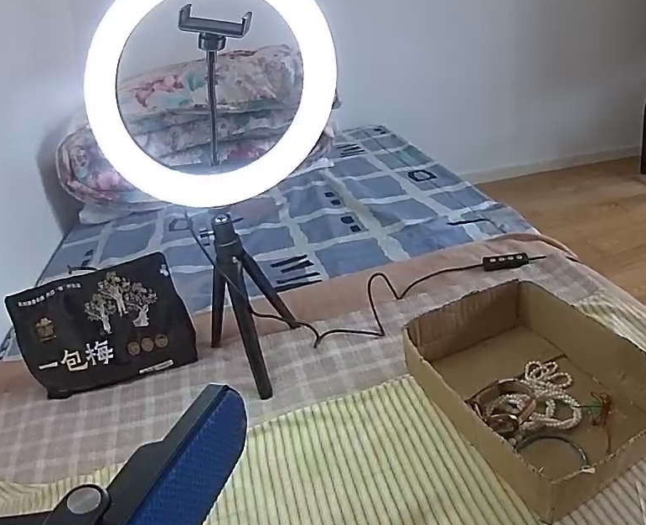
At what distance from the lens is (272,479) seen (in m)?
0.453

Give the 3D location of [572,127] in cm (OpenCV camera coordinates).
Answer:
(102.4, -57.0, 192.0)

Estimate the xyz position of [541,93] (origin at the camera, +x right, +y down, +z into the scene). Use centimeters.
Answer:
(84.5, -67.9, 183.8)

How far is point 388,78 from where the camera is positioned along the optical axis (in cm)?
173.2

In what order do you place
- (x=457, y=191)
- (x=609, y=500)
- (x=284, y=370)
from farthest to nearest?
(x=457, y=191), (x=284, y=370), (x=609, y=500)

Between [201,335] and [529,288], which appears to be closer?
[529,288]

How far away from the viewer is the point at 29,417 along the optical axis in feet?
1.888

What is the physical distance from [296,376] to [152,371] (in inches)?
7.57

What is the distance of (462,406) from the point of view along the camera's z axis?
418mm

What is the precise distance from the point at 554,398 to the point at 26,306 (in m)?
0.620

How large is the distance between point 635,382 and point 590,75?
1.849 metres

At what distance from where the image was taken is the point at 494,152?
1.914 metres

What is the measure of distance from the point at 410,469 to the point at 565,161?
191.7 centimetres

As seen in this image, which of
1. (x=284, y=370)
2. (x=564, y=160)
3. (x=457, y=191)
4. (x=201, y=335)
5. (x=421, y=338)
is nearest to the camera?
(x=421, y=338)

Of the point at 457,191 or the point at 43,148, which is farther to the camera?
the point at 43,148

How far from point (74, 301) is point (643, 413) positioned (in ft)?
2.115

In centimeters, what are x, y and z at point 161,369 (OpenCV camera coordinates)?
(-21.1, 13.4, 63.0)

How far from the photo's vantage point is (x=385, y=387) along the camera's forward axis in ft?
1.771

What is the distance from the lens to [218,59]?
4.028ft

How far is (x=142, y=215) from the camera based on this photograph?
4.026 feet

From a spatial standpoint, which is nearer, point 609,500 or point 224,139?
point 609,500

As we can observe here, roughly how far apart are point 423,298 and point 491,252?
0.548 ft

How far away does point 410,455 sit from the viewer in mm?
449
